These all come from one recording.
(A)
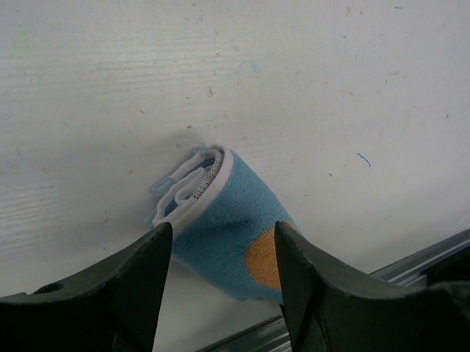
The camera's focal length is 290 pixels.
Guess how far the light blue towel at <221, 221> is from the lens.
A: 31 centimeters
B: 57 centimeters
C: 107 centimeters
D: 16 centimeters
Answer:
D: 16 centimeters
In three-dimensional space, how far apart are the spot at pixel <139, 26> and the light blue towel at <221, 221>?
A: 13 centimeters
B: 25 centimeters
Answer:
A: 13 centimeters
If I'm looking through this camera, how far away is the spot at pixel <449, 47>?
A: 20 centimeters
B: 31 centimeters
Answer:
B: 31 centimeters
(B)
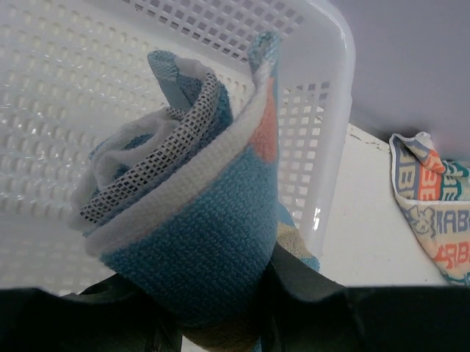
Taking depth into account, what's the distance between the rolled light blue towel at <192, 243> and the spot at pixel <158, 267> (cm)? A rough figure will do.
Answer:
1 centimeter
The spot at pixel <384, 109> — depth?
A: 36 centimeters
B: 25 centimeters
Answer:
A: 36 centimeters
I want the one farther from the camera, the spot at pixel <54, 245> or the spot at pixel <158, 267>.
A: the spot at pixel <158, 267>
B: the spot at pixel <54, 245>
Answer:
B: the spot at pixel <54, 245>
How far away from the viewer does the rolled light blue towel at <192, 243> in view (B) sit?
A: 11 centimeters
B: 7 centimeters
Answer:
B: 7 centimeters
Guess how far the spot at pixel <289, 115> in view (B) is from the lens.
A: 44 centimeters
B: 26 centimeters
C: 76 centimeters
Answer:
B: 26 centimeters
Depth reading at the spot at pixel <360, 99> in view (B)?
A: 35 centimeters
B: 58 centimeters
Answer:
A: 35 centimeters
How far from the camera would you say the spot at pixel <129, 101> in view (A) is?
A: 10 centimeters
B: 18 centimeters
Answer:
B: 18 centimeters
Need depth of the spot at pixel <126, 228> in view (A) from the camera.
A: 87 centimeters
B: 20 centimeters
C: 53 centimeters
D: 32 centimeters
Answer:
B: 20 centimeters
